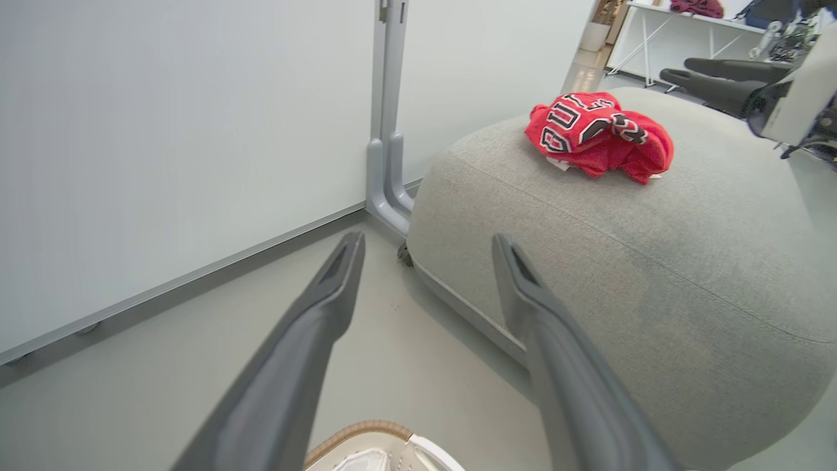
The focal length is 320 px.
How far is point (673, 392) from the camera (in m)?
0.363
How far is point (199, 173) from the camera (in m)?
0.521
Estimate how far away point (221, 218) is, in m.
0.585
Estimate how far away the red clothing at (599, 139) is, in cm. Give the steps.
Actual span ≈ 9.6 cm
Edges: (585, 172), (616, 101)
Span in pixels = √((616 − 585)² + (172 − 101)²) = 77 px
Distance from the camera = focal length × actual span / span in pixels = 320 × 9.6 / 77 = 39.9 cm
